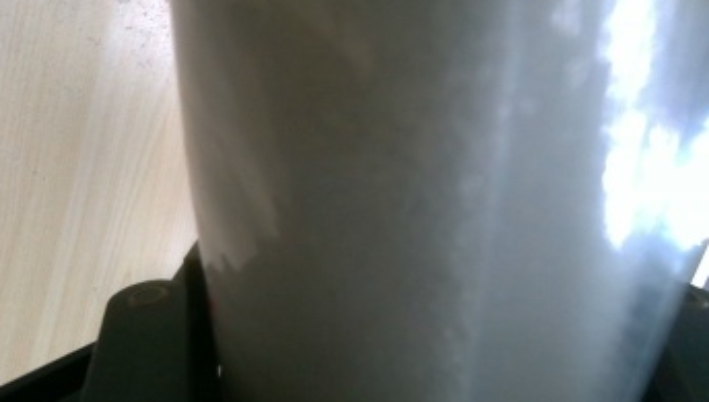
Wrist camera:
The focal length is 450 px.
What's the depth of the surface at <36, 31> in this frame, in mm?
160 millimetres

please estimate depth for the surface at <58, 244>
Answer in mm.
212 millimetres

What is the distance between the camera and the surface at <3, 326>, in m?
0.196 metres

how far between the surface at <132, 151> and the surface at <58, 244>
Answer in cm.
6.1 centimetres

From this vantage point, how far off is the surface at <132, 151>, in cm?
24.4 centimetres

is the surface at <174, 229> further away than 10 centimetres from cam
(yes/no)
Yes

